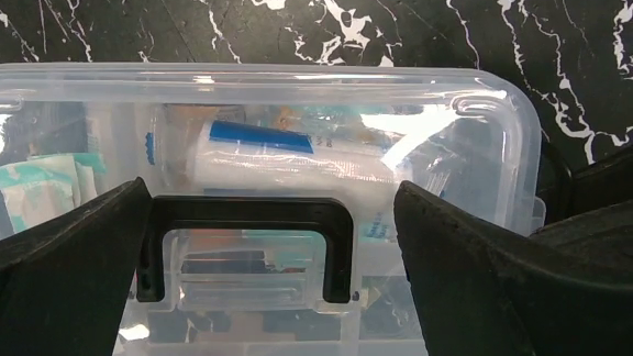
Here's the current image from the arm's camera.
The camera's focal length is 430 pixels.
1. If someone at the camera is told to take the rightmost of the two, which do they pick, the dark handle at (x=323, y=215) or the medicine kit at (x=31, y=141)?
The dark handle
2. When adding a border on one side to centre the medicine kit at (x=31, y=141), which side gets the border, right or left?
Left
